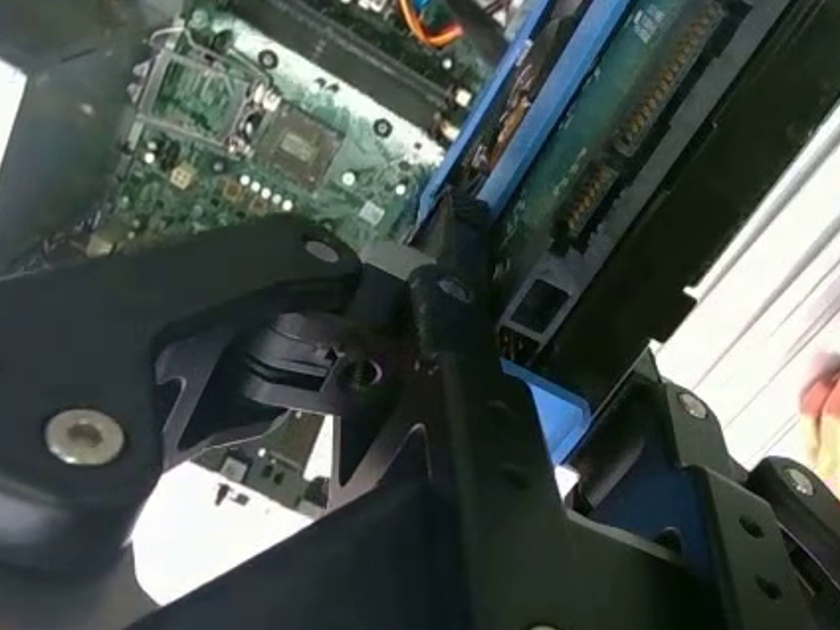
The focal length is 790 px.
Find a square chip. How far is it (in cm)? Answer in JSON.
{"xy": [296, 147], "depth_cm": 47.2}
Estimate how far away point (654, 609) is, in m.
0.086
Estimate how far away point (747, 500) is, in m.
0.103
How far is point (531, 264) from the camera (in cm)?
12.6
